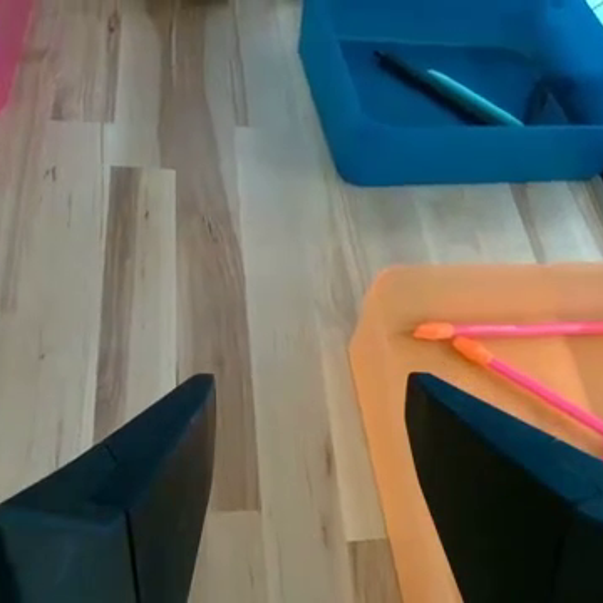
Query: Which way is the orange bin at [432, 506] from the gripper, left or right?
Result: Right.
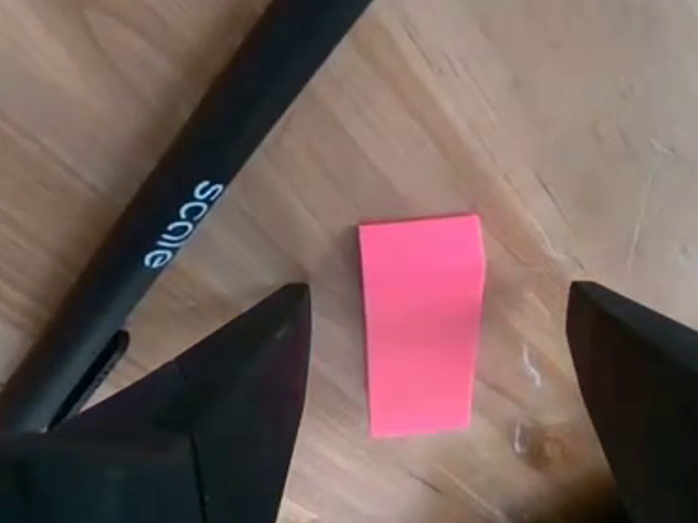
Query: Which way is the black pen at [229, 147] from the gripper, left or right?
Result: Left.
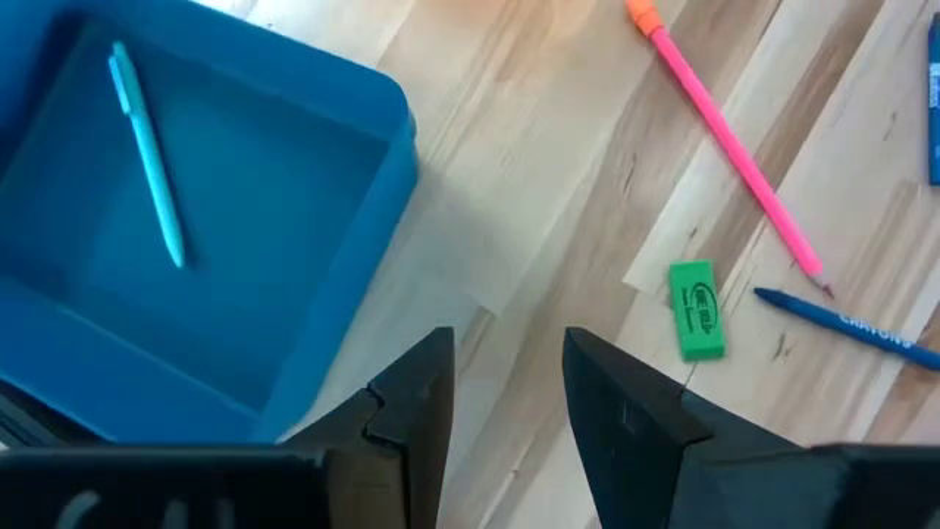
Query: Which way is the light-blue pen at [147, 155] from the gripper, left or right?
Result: Left.
